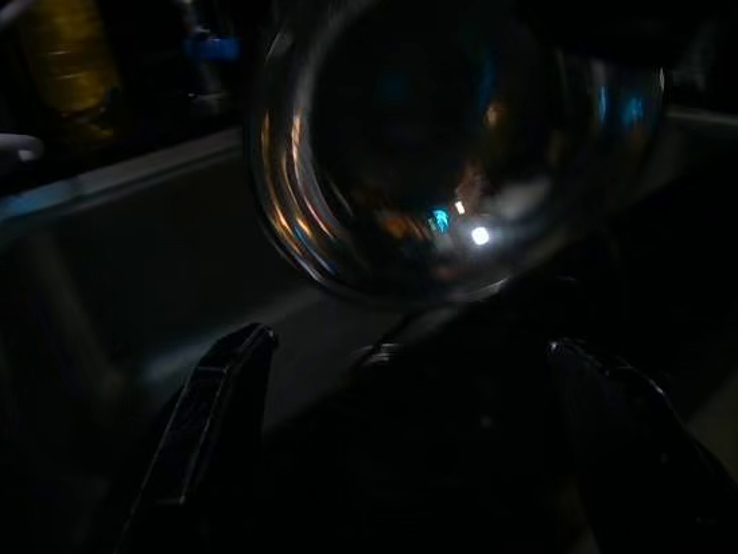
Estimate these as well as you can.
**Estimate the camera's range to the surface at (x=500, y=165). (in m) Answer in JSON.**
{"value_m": 0.230}

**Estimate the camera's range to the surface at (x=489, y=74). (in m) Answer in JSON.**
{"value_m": 0.215}

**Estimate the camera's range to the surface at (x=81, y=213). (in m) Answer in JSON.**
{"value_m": 0.443}

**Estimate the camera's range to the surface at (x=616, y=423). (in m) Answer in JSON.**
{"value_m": 0.084}

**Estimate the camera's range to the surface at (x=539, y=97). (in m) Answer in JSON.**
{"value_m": 0.216}

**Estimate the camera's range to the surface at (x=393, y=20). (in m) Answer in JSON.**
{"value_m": 0.205}

